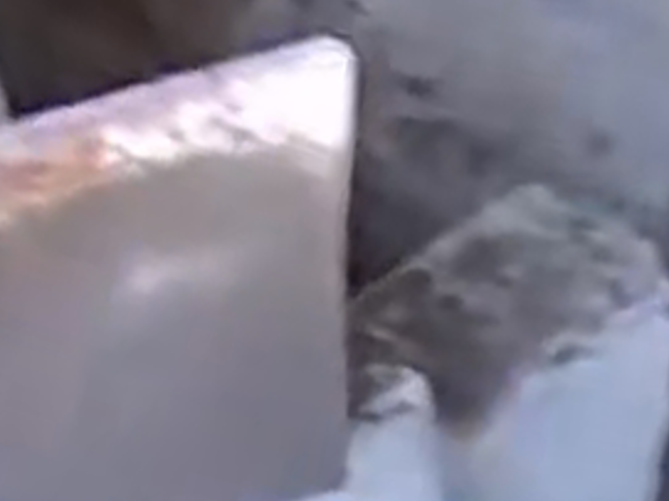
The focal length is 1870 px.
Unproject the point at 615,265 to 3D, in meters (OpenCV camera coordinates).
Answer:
(0.221, 0.012, 1.464)

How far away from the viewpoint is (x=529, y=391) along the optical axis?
1.421m

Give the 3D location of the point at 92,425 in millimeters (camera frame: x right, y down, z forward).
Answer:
(-130, 95, 1015)

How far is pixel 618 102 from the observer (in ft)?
6.674

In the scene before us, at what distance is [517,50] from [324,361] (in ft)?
3.554

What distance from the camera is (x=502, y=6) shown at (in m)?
2.121

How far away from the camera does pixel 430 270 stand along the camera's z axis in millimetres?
1498

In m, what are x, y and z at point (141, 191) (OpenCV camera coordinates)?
(-0.094, -0.029, 0.923)

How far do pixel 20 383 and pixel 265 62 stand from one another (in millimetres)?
212

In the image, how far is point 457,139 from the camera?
1.967 m

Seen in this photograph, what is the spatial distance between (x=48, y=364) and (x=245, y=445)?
147mm

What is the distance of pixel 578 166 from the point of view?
6.166ft

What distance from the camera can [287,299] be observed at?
101.0 cm

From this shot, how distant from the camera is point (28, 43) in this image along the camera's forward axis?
2235 millimetres

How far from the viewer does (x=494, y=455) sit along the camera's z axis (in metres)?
1.420

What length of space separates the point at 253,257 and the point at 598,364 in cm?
51.8

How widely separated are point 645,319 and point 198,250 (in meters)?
0.585
